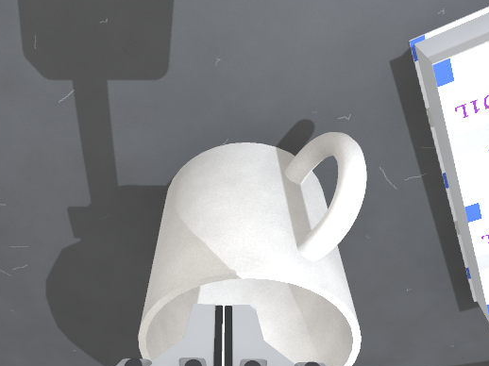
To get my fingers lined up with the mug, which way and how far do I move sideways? About 1.3 cm to the right, I think.
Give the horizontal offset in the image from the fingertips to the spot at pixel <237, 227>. 0.5 cm to the right, more or less.
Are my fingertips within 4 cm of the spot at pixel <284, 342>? nope
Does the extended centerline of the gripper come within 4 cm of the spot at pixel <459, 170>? nope
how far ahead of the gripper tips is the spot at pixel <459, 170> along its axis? 7.8 cm.
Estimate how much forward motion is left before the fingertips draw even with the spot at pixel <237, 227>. 4.3 cm along the approach axis.
